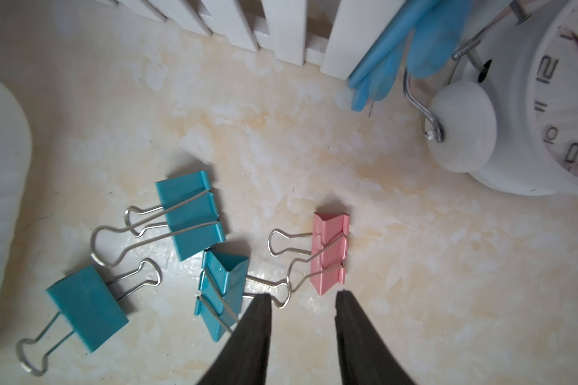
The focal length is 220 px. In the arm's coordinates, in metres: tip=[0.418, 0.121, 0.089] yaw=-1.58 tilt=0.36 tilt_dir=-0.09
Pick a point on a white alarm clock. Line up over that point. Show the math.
White alarm clock: at (547, 109)
Spot straight below the gripper: (298, 244)
Gap right in the image ≈ 0.126 m
Gap up in the image ≈ 0.084 m
Image right, in the arm's axes = (cos(yaw), sin(yaw)) = (cos(-1.58), sin(-1.58)) = (-0.009, -1.000)
Image up, in the arm's axes = (-sin(yaw), cos(yaw)) = (1.000, -0.009)
Move = gap right × image right + gap up × image up = 0.126 × (-0.009, -1.000) + 0.084 × (1.000, -0.009) = (0.083, -0.127) m
Target = tip + move = (0.418, 0.121) + (0.083, -0.127) = (0.501, -0.006) m
Length of the move = √(0.083² + (-0.127)²) = 0.152 m
Already lined up (within 0.02 m)? 0.152 ≥ 0.02, so no
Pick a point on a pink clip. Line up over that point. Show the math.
Pink clip: at (328, 253)
Spot straight below the gripper: (298, 244)
Gap right in the image ≈ 0.020 m
Gap up in the image ≈ 0.000 m
Image right, in the arm's axes = (cos(yaw), sin(yaw)) = (cos(-1.58), sin(-1.58)) = (-0.009, -1.000)
Image up, in the arm's axes = (-sin(yaw), cos(yaw)) = (1.000, -0.009)
Move = gap right × image right + gap up × image up = 0.020 × (-0.009, -1.000) + 0.000 × (1.000, -0.009) = (0.000, -0.020) m
Target = tip + move = (0.418, 0.121) + (0.000, -0.020) = (0.418, 0.101) m
Length of the move = √(0.000² + (-0.020)²) = 0.02000 m
Already lined up (within 0.02 m)? 0.02000 ≥ 0.02, so no
